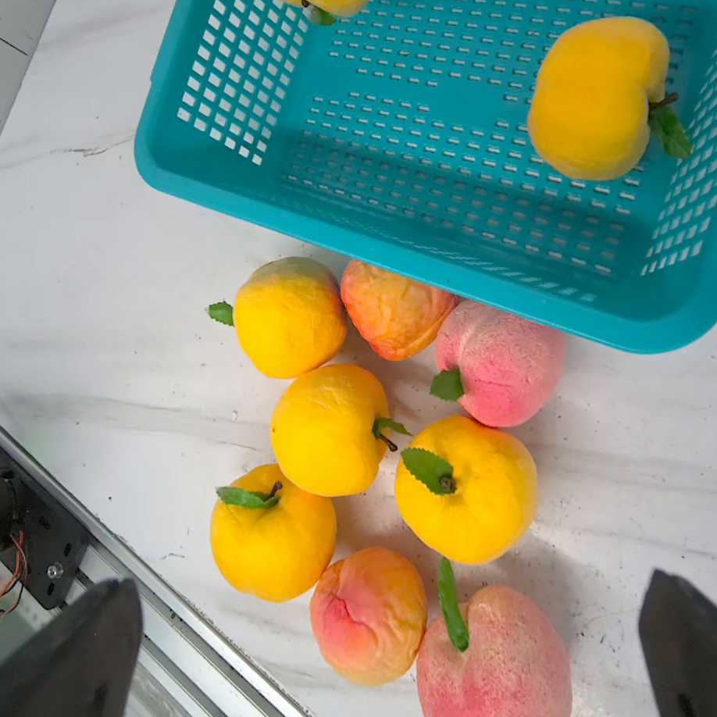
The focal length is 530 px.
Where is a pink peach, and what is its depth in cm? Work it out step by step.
Location: (367, 595)
Edge pixels: (316, 639), (425, 596)
Apparent size = √((425 − 316)² + (639 − 596)²) = 117 px
Real size ≈ 6.5 cm
Distance from the camera = focal length × real size ÷ apparent size = 530 × 6.5 ÷ 117 = 29.4 cm
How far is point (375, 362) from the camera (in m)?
0.380
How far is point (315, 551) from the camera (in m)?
0.321
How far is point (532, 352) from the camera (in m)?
0.278
